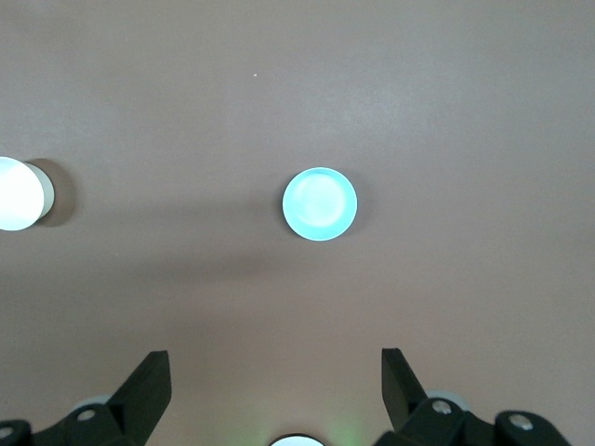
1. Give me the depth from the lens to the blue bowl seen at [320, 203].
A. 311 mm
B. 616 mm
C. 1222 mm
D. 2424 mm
B. 616 mm
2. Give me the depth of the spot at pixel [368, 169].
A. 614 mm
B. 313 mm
A. 614 mm
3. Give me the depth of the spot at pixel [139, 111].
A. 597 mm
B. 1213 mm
A. 597 mm
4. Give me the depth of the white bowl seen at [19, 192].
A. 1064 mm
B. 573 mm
B. 573 mm
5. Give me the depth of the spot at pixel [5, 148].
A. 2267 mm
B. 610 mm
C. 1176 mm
B. 610 mm
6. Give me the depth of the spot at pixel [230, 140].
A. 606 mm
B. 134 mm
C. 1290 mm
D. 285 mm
A. 606 mm
